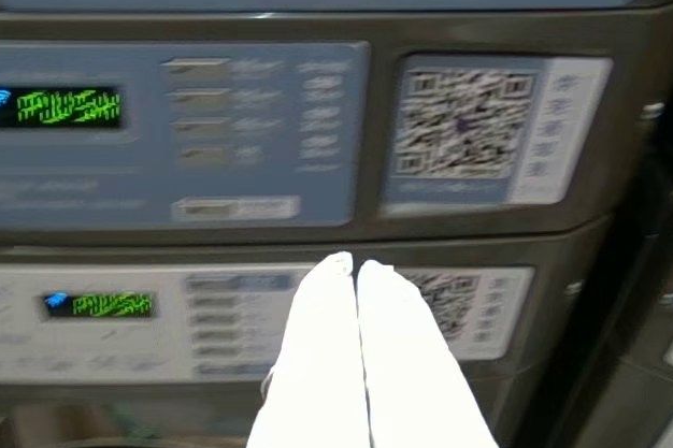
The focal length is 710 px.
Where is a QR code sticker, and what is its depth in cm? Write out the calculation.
Pixel: (463, 111)
Endpoints: (400, 121), (524, 125)
Apparent size = √((524 − 400)² + (125 − 121)²) = 124 px
Actual size ≈ 6.6 cm
Distance from the camera = focal length × actual size ÷ apparent size = 710 × 6.6 ÷ 124 = 37.8 cm
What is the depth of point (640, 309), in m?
0.512
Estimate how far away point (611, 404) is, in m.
0.575
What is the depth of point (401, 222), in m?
0.406
